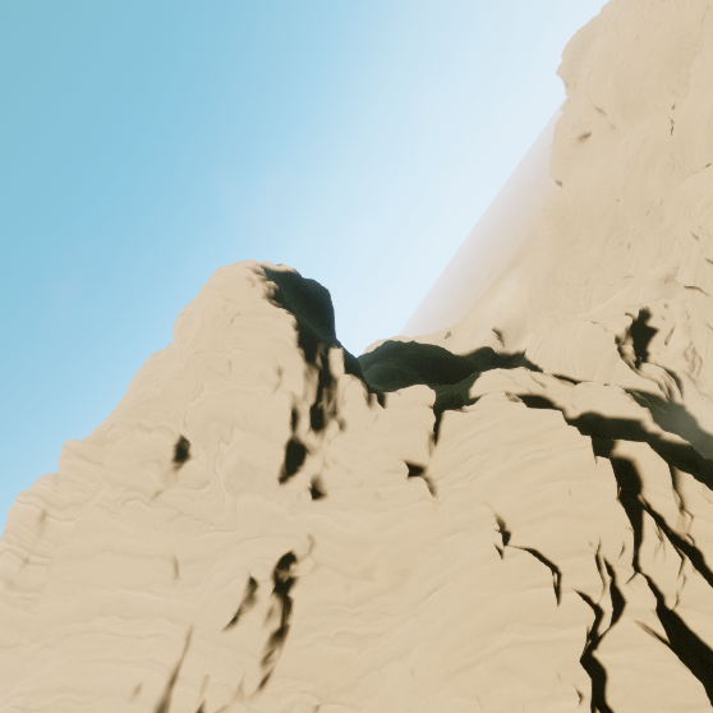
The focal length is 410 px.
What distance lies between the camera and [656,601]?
17791mm

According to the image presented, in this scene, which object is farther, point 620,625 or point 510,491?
point 510,491

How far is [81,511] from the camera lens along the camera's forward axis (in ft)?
108

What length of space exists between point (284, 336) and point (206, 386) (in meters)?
6.65

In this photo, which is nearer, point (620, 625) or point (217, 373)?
point (620, 625)

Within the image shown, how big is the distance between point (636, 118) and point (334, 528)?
7474cm

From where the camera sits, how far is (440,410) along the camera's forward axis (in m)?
30.1

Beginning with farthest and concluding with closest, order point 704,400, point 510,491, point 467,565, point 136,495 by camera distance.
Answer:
point 704,400
point 136,495
point 510,491
point 467,565

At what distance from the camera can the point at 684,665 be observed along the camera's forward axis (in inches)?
629

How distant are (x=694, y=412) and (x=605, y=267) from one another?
110 ft

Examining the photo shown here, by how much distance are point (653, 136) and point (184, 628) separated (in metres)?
76.3

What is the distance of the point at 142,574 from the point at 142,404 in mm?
12215

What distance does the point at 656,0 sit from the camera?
6013 centimetres

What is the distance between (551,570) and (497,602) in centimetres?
278

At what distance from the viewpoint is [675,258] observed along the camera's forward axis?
55.5m

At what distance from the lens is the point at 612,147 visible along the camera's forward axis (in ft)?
221

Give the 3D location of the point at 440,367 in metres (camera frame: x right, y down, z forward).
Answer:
(11.77, 1.44, 57.98)

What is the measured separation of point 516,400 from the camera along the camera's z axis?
102ft

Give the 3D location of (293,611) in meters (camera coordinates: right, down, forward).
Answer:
(-3.78, 15.06, 24.97)

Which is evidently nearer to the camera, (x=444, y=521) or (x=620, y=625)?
(x=620, y=625)

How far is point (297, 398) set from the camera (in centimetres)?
2730

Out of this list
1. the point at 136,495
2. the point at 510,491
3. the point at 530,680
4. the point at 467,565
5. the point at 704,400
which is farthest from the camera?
the point at 704,400

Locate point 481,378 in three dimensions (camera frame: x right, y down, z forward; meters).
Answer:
(11.49, 2.01, 37.98)
